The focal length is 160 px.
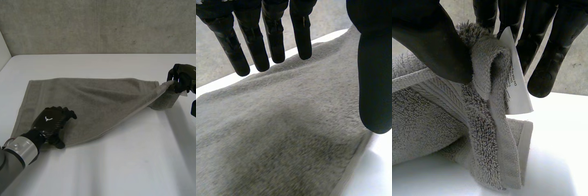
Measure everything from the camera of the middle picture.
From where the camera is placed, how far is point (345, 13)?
1002 millimetres

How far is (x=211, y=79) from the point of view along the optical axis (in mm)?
643

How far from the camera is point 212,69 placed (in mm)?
639

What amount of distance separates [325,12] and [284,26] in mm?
297

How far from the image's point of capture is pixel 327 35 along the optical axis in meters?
0.909

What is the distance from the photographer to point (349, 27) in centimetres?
104.4

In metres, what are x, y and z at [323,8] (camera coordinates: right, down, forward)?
(0.168, -0.505, 0.897)

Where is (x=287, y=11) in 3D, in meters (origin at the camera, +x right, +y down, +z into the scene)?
(-0.028, -0.420, 0.777)

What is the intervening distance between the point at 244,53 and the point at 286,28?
248 mm

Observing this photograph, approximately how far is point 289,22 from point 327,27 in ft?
0.881

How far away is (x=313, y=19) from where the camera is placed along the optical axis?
0.872 metres

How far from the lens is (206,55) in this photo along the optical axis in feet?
2.031

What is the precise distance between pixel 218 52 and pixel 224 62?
0.042 metres

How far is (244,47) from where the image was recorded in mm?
693

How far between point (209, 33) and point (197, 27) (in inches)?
1.65

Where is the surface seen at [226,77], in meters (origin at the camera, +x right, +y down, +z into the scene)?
(-0.265, -0.080, 0.648)

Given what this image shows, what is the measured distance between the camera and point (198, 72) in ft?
2.015
